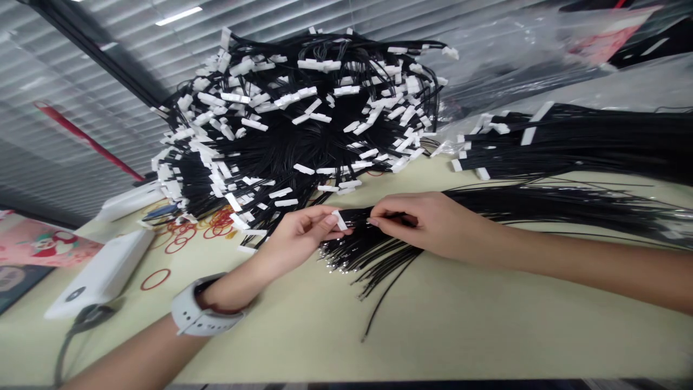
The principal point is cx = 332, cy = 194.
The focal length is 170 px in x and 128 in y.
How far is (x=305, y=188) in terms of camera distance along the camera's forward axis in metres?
0.272

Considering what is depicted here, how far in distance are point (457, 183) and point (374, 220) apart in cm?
16.0

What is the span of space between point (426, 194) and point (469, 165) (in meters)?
0.163

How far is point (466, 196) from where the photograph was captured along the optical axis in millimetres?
216

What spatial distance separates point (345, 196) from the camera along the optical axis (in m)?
0.283

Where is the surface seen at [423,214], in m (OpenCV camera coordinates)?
(0.074, 0.022, 0.139)

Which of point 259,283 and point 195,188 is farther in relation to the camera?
point 195,188

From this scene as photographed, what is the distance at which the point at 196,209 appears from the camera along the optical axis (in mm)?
352

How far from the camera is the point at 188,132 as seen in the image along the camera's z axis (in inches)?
8.69

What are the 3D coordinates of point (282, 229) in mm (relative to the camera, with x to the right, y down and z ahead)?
(-53, 48, 176)

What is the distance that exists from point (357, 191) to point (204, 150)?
22.4cm

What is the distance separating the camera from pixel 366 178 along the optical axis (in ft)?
1.013

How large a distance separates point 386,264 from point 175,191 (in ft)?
1.314

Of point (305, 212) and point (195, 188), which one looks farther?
point (195, 188)

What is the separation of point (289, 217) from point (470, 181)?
0.840 feet

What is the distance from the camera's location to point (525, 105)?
0.288 metres

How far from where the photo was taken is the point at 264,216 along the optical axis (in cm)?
24.9

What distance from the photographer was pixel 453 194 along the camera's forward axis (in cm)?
22.7

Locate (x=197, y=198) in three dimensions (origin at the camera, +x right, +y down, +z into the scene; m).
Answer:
(-0.280, 0.013, 0.350)

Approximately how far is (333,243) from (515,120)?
1.171 ft
